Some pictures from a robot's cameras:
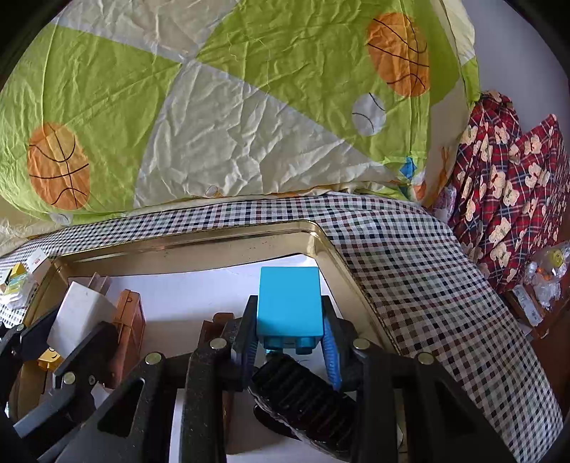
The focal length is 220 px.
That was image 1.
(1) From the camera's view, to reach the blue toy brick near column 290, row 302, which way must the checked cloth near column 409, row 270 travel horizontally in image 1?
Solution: left
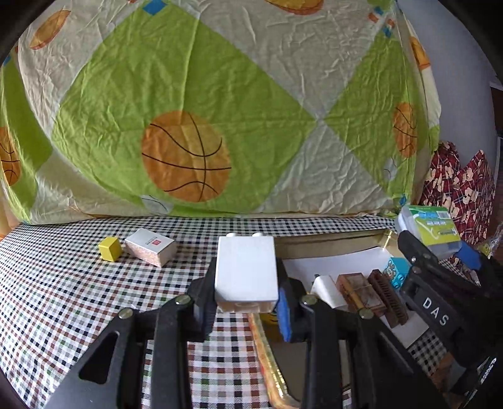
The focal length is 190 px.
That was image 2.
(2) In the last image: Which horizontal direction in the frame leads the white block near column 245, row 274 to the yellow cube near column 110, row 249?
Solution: left
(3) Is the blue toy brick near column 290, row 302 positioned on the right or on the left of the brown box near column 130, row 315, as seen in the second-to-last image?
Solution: right
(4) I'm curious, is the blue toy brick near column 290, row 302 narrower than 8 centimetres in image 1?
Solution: yes
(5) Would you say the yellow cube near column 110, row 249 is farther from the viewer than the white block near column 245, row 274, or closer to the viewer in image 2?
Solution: farther
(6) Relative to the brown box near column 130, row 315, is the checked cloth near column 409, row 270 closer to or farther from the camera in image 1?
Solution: farther
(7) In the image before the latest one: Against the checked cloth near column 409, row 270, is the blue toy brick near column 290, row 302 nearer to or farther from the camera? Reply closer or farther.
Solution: closer
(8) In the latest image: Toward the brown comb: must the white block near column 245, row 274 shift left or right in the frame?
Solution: right
